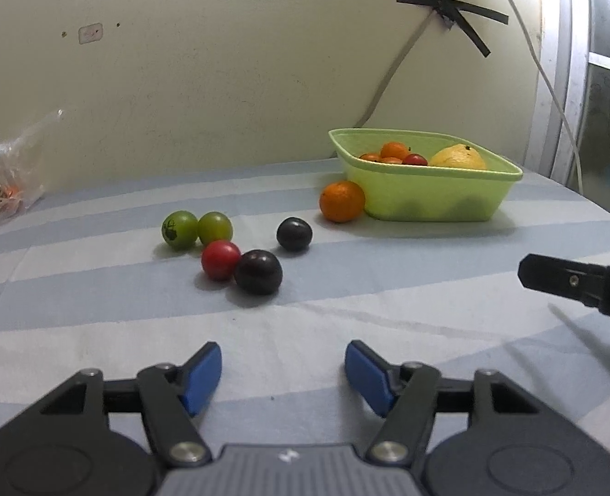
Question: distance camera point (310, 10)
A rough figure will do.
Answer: 38 cm

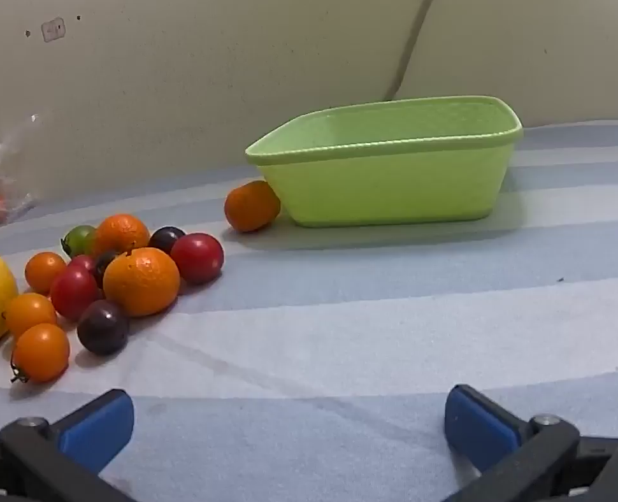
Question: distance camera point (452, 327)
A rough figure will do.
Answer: 19 cm

